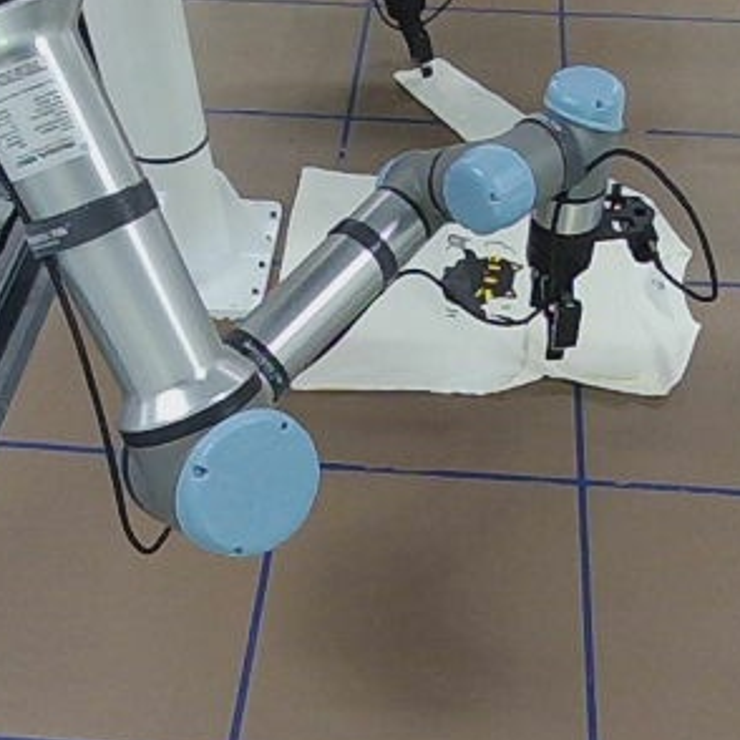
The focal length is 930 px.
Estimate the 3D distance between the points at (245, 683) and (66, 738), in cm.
20.3
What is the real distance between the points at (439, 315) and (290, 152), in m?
0.486
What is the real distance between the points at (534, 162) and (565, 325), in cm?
22.6
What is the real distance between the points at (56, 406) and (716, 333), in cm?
97.2
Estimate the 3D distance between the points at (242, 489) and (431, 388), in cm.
66.8
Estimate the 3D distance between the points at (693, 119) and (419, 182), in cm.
101.5
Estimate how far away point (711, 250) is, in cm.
150.1
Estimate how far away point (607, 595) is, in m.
1.138
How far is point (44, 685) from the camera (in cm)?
106.7
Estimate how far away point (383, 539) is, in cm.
118.1
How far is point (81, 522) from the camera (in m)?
1.197
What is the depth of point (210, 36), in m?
1.859
